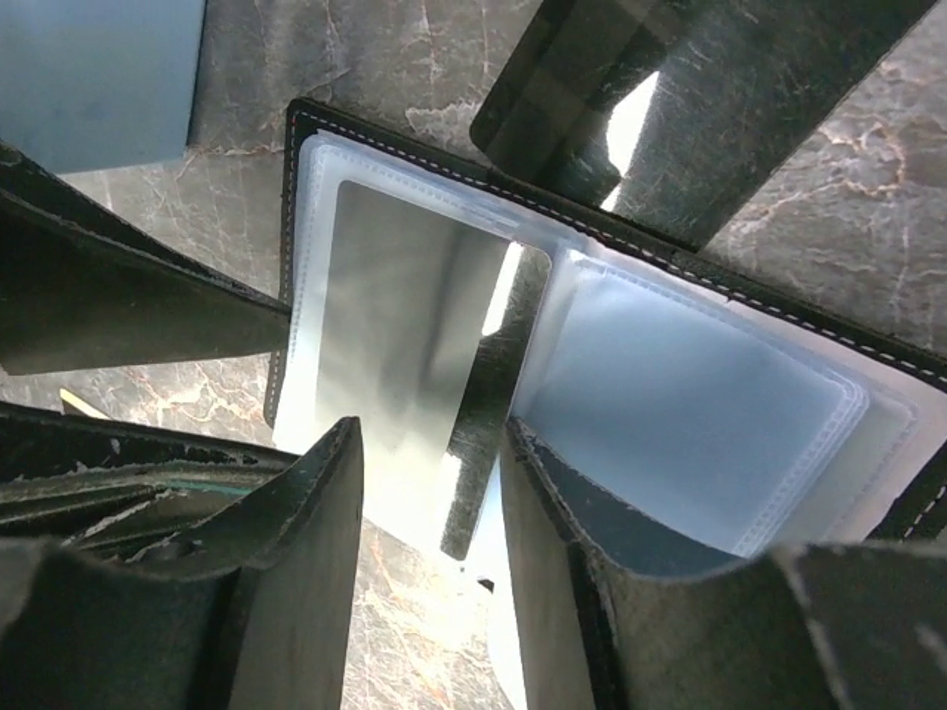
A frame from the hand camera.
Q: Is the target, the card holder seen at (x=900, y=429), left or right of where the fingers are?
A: right
